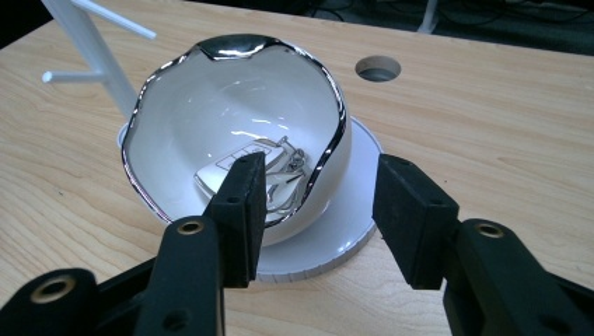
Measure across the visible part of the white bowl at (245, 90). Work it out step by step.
Physical span ≈ 13.4 cm
Edges: (135, 111), (348, 159)
Span in the image = sqrt((348 - 135)^2 + (159 - 111)^2) = 218 px
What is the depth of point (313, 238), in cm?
20.7
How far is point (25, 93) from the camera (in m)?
0.385
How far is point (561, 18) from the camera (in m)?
1.447
